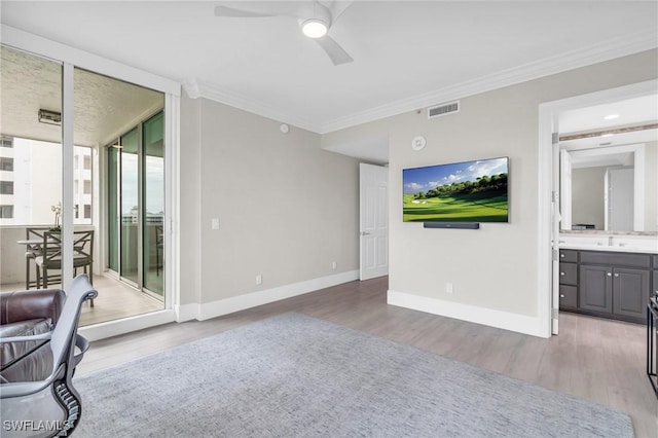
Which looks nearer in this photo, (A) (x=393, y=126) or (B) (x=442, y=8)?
(B) (x=442, y=8)

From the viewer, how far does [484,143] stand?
3.56 meters

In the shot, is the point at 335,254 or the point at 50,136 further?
the point at 335,254

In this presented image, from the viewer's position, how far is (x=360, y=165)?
6.00m

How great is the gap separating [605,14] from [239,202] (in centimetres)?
404

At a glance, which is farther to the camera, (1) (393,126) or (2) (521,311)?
(1) (393,126)

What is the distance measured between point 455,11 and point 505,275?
8.68 ft

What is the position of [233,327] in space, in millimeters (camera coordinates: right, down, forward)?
(-1077, 1228, 3471)

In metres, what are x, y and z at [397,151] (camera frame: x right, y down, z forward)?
(0.96, -0.95, 4.31)

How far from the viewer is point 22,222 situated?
295 centimetres

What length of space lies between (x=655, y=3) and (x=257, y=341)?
4.28 meters

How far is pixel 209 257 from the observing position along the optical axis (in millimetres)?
3822

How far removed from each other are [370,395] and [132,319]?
273 centimetres

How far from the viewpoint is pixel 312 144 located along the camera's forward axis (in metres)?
5.18

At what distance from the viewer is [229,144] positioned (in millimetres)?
4023

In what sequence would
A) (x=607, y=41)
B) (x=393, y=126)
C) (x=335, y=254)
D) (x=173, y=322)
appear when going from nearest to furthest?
(x=607, y=41) < (x=173, y=322) < (x=393, y=126) < (x=335, y=254)

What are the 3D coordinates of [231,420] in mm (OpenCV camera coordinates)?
(-601, 1244, 1897)

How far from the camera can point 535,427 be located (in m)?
1.83

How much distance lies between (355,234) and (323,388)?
3.98 m

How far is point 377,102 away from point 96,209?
13.9 feet

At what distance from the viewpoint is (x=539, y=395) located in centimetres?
214

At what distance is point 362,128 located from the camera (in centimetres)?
475

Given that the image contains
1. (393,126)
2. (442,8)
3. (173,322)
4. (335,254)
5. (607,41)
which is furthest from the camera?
(335,254)
